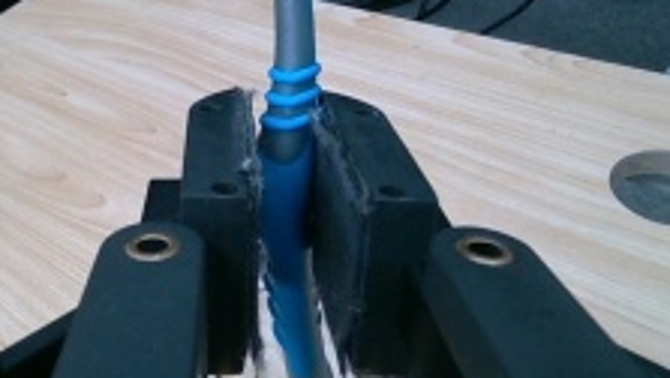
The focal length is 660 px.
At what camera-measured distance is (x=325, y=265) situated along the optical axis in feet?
0.306

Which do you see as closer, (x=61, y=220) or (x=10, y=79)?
(x=61, y=220)

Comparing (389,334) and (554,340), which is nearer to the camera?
(554,340)

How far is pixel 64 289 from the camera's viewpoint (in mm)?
336

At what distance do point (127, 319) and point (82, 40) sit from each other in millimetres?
511

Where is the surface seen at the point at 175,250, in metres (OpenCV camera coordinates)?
(-0.018, 0.007, 0.071)

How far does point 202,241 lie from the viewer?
0.073 metres

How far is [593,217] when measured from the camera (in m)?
0.333

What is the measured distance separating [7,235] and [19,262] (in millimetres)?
27

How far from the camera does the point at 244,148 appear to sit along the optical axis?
88 mm

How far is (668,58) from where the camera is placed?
1.377 metres

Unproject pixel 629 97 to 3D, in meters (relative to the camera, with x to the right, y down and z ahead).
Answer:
(0.159, -0.052, 0.386)

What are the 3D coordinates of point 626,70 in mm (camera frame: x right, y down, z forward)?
(165, -70, 402)

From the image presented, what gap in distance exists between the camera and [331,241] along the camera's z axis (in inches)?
3.57

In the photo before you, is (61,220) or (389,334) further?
(61,220)

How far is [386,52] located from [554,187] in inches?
5.91

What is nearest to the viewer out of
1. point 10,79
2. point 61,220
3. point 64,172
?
point 61,220

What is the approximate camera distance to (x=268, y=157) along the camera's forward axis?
0.095 metres

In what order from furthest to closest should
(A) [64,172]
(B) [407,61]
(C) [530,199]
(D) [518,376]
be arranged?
(B) [407,61]
(A) [64,172]
(C) [530,199]
(D) [518,376]

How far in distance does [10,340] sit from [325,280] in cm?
28.3

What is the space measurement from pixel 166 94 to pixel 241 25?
0.091 meters

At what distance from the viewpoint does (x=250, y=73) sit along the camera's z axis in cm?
44.8

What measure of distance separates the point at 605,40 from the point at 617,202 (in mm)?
1227
